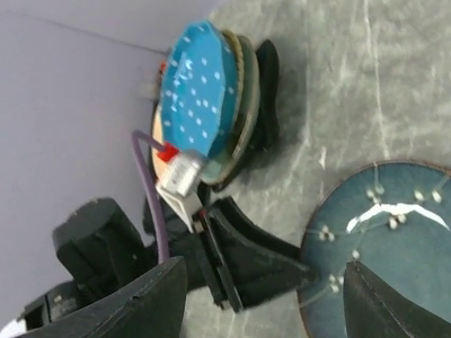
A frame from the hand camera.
the dark blue-grey plate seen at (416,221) approach depth from the fingertips: 150 millimetres
the dark blue-grey plate left or right of hand: right
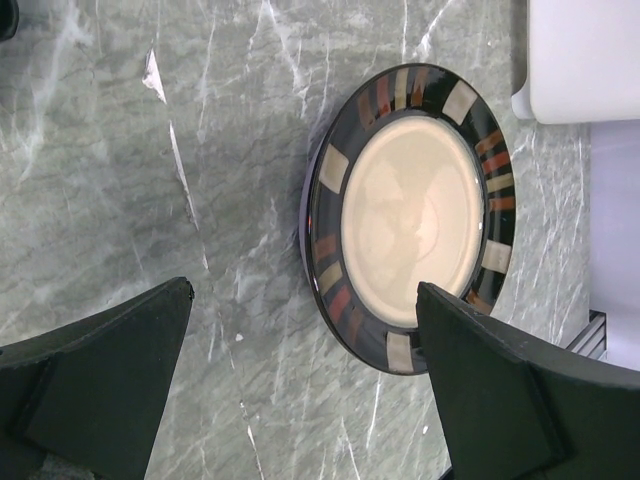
the patterned plate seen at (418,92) approach depth from the fingertips: 176 millimetres
the patterned plate left or right of hand: right
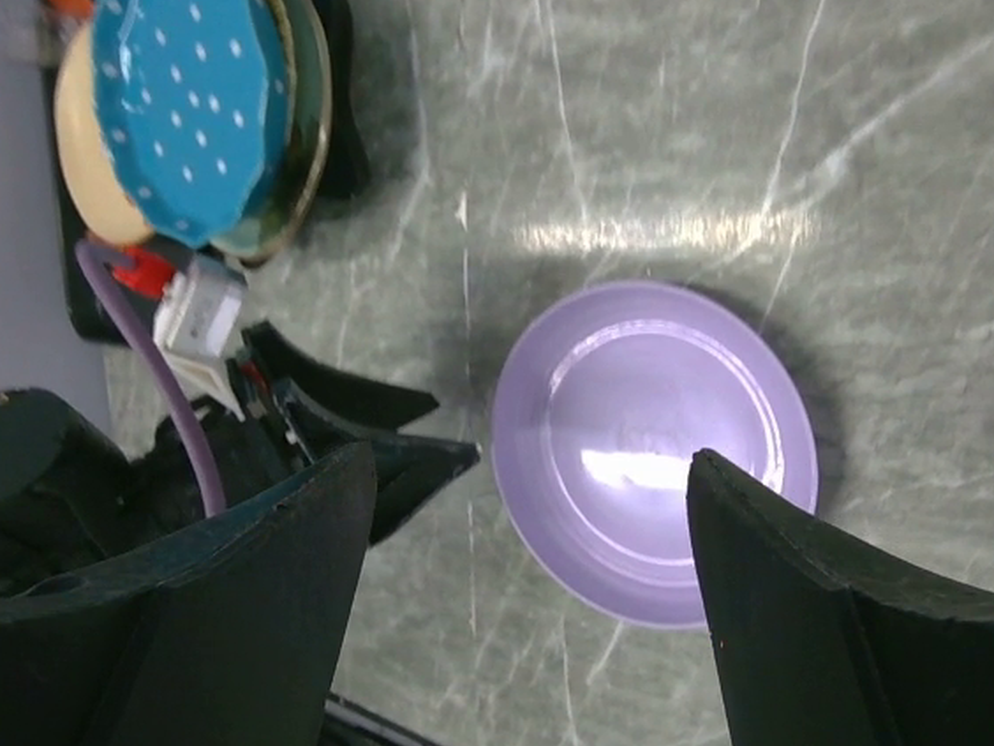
the blue-grey plate seen at (191,66) approach depth from the fingertips: 365 millimetres
the blue-grey plate seen at (191,66) left or right of hand: left
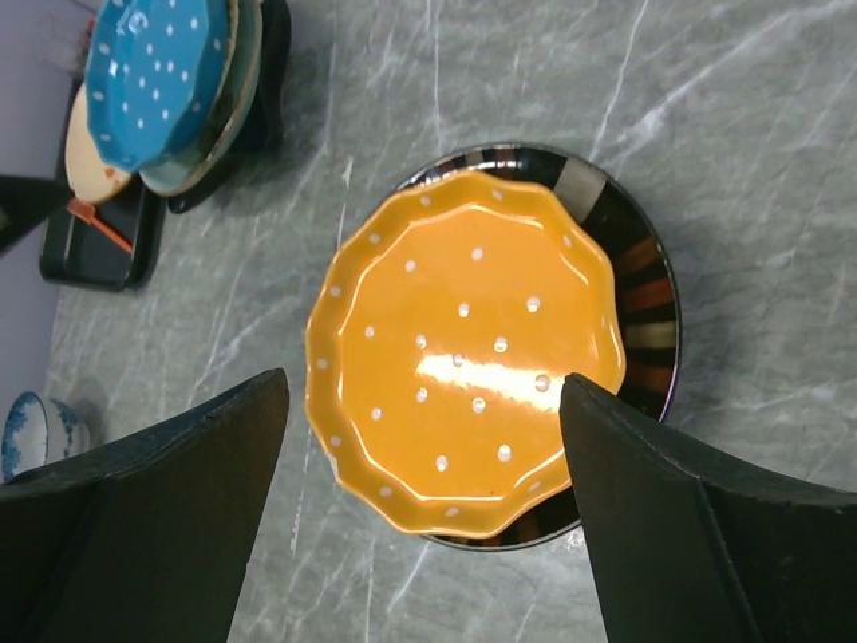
the dark striped plate seen at (591,194) approach depth from the fingertips: 139 millimetres
the orange plate seen at (469,295) left or right of hand: right
